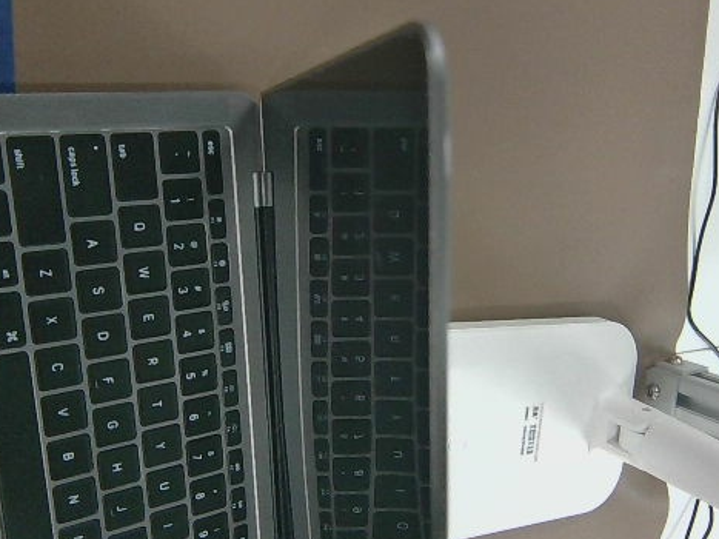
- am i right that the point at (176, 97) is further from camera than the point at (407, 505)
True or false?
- true
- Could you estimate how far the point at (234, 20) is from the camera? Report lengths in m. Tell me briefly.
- It's roughly 0.306 meters from the lens.
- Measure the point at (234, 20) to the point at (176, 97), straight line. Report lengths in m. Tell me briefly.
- approx 0.044 meters
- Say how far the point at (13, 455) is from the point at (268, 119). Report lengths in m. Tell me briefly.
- Somewhere around 0.172 meters.
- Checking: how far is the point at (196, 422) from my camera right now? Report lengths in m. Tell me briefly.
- 0.318 meters, roughly.
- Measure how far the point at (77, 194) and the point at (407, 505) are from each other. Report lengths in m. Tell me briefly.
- Somewhere around 0.179 meters.
